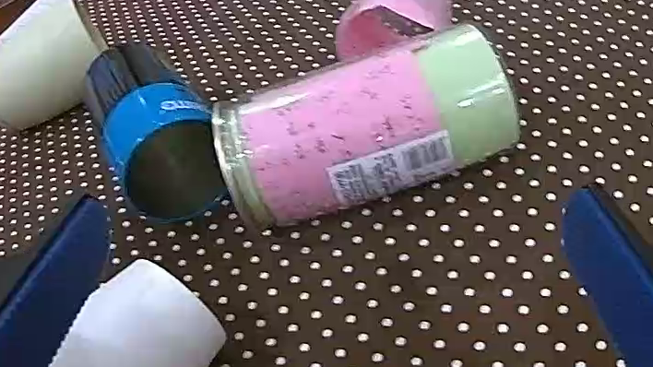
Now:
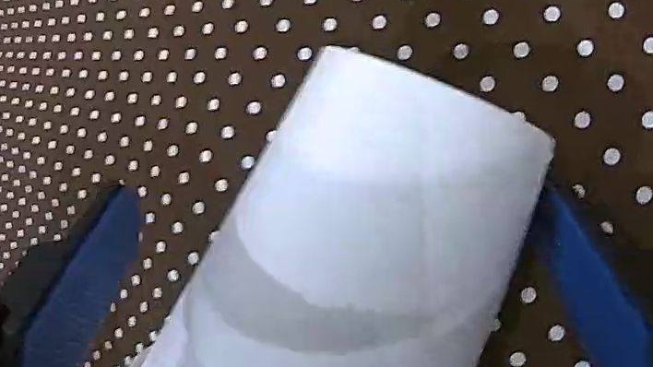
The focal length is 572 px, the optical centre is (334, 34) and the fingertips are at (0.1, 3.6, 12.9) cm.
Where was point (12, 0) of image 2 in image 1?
out of view
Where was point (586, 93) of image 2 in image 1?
[244, 324]
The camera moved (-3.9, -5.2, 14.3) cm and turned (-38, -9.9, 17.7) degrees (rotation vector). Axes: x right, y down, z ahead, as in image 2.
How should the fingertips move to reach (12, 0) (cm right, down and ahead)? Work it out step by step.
Match in image 1: out of view, so can't triangulate
Depth by eye ≈ 29.3 cm
Right of the camera ≈ -18.7 cm
Down from the camera ≈ -2.0 cm
From the fingertips = (right, down, depth) − fingertips = (-18.7, -2.0, 29.3) − (0.1, 3.6, 12.9) = (-18.8, -5.6, 16.4) cm
Would the fingertips close on that exact spot? no
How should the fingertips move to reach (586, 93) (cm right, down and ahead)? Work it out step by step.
Match in image 1: (244, 324)
Lens distortion: too large to triangulate
Depth by eye ≈ 12.2 cm
Right of the camera ≈ 5.8 cm
Down from the camera ≈ 1.4 cm
From the fingertips = (right, down, depth) − fingertips = (5.8, 1.4, 12.2) − (0.1, 3.6, 12.9) = (5.7, -2.2, -0.7) cm
Would the fingertips close on that exact spot? no
